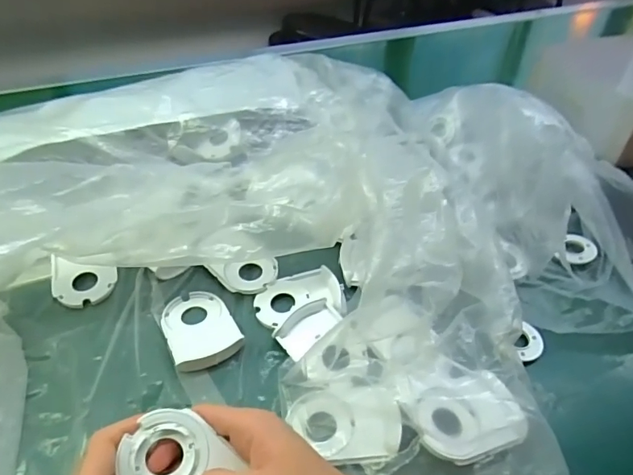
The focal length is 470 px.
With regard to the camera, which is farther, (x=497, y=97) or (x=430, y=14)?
(x=430, y=14)

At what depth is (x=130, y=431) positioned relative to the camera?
27.6 cm

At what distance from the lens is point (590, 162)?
507 mm

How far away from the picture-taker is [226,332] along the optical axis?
0.406 meters

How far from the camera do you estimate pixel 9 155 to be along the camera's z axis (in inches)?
17.45

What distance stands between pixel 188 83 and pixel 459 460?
48.1 centimetres

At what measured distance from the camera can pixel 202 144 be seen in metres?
0.551

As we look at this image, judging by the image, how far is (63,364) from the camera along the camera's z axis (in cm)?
38.3

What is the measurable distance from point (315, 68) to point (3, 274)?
0.464 m

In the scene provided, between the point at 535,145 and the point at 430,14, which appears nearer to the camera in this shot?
the point at 535,145

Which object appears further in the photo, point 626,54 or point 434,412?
point 626,54

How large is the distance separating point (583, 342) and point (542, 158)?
0.176 m

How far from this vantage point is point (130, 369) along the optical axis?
1.242ft

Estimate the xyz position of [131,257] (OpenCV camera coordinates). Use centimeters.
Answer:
(-15.9, 1.7, 40.2)

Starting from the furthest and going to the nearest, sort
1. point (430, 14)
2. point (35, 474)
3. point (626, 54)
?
1. point (430, 14)
2. point (626, 54)
3. point (35, 474)

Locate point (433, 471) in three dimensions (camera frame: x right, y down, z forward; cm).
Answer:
(8.3, 16.5, 32.9)

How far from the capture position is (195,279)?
1.506 ft

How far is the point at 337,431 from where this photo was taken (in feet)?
1.134

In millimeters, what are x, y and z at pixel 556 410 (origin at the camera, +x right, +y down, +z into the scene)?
(193, 139, 375)

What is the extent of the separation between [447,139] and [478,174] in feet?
0.208

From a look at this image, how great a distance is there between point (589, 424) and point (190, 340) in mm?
332

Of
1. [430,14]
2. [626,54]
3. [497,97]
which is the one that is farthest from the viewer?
[430,14]

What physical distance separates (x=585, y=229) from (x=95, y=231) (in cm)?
49.1
